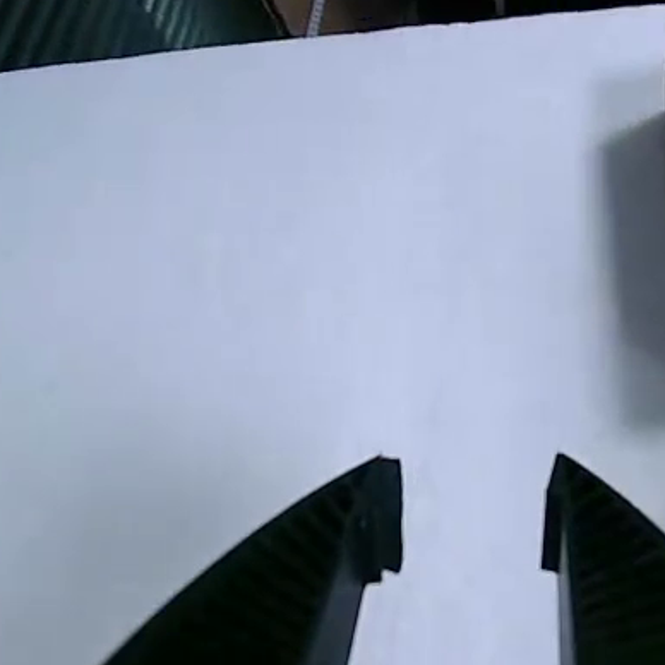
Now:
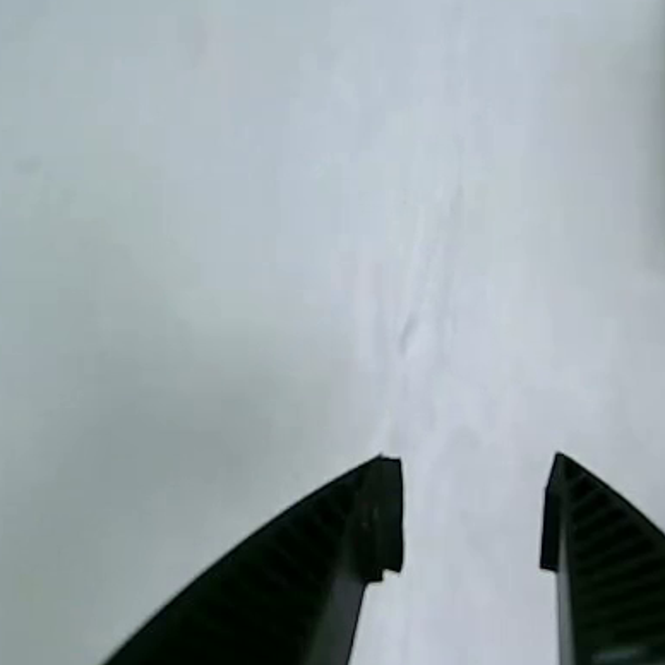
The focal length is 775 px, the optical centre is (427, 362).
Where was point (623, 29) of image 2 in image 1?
[562, 249]
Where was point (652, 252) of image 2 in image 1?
[598, 423]
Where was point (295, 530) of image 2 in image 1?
on the gripper
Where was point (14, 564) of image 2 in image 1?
out of view
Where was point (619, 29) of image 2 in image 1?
[559, 249]
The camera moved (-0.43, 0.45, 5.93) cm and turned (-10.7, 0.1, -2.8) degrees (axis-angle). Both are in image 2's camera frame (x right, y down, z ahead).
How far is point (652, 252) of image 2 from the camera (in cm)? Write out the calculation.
In image 1: (598, 423)
Lens distortion: small
With the camera's turn undone = (598, 423) rotated by (10.7, -0.1, 2.8) degrees = (597, 286)
Disparity in x = 597 - 652 = -55 px
Pixels from centre = 597 - 427 = 170 px
Depth = (focal length * move right - pixels from centre * move ahead) / disparity = (775 * (-0.43) - 170 * 5.93) / (-55) = (-333.25 - 1008.1) / (-55) = -1341.35 / (-55) = 24.4 cm
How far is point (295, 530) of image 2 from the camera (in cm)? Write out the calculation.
In image 1: it moves with the camera, so can't triangulate
Depth by eye ~ 11.1 cm
